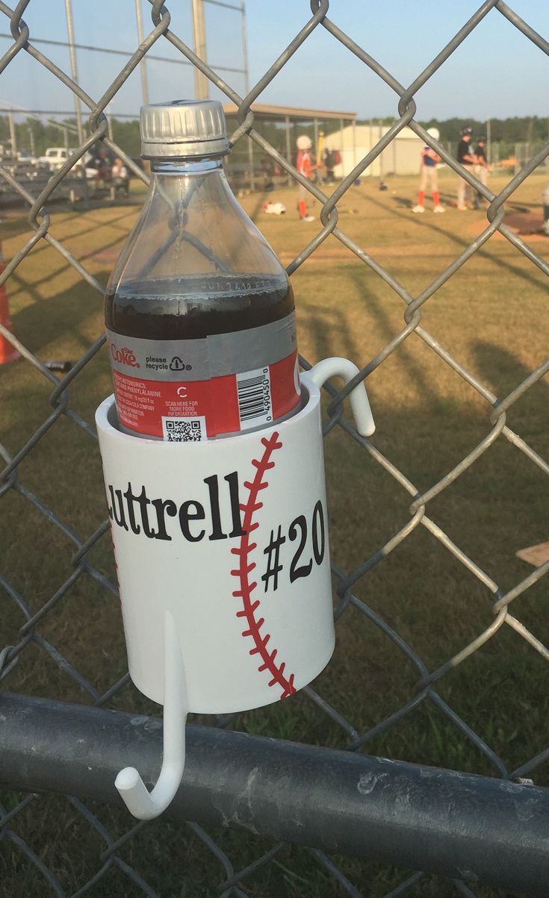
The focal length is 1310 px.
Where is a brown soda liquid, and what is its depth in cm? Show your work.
Location: (197, 306)
Opposite edges: (105, 313), (292, 297)
Apparent size = sqrt((292 - 105)^2 + (313 - 297)^2) = 188 px
Physical size ≈ 6.8 cm
Distance = focal length * physical size / apparent size = 1310 * 6.8 / 188 = 47.4 cm
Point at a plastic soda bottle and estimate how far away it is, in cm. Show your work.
Location: (197, 295)
Opposite edges: (181, 101), (211, 437)
Apparent size = sqrt((211 - 181)^2 + (437 - 101)^2) = 337 px
Physical size ≈ 12.1 cm
Distance = focal length * physical size / apparent size = 1310 * 12.1 / 337 = 47.0 cm
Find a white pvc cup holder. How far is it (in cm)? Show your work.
Location: (221, 566)
Opposite edges: (156, 814), (322, 362)
Apparent size = sqrt((322 - 156)^2 + (814 - 362)^2) = 482 px
Physical size ≈ 17.8 cm
Distance = focal length * physical size / apparent size = 1310 * 17.8 / 482 = 48.4 cm
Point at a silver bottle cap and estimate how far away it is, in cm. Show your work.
Location: (184, 128)
Opposite edges: (141, 131), (225, 128)
Apparent size = sqrt((225 - 141)^2 + (131 - 128)^2) = 84 px
Physical size ≈ 2.9 cm
Distance = focal length * physical size / apparent size = 1310 * 2.9 / 84 = 45.2 cm
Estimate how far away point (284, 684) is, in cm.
50.4
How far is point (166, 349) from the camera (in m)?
0.46
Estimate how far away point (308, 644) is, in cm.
50.8
